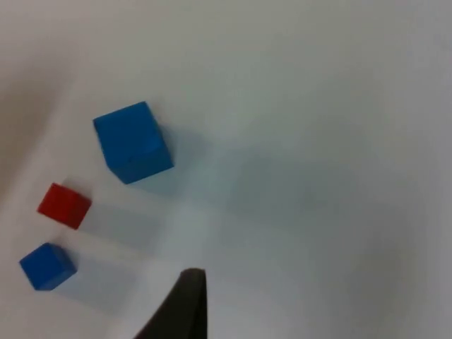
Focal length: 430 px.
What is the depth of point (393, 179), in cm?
39.5
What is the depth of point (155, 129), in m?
0.371
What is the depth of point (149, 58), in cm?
45.1
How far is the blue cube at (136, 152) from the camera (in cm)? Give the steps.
Physical size ≈ 6.7 cm
Opposite edges: (120, 109), (146, 177)
Apparent size = √((146 − 120)² + (177 − 109)²) = 73 px
Depth = focal length × physical size ÷ apparent size = 430 × 6.7 ÷ 73 = 39.5 cm
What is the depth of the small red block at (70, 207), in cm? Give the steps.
Physical size ≈ 3.9 cm
Opposite edges: (45, 195), (85, 215)
Apparent size = √((85 − 45)² + (215 − 195)²) = 45 px
Depth = focal length × physical size ÷ apparent size = 430 × 3.9 ÷ 45 = 37.3 cm
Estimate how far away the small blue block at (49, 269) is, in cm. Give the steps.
Physical size ≈ 3.7 cm
Opposite edges: (36, 248), (59, 284)
Apparent size = √((59 − 36)² + (284 − 248)²) = 43 px
Depth = focal length × physical size ÷ apparent size = 430 × 3.7 ÷ 43 = 37.0 cm
